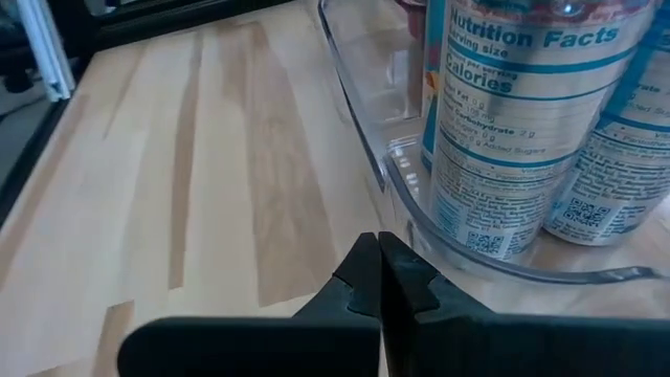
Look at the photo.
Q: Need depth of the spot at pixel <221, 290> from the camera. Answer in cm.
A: 18.8 cm.
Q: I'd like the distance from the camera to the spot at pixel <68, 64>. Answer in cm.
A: 38.1 cm.
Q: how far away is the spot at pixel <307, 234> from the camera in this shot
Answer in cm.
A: 20.4 cm.
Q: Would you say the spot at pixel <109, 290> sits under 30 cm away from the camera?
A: Yes.
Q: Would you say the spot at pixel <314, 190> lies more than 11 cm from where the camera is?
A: Yes.
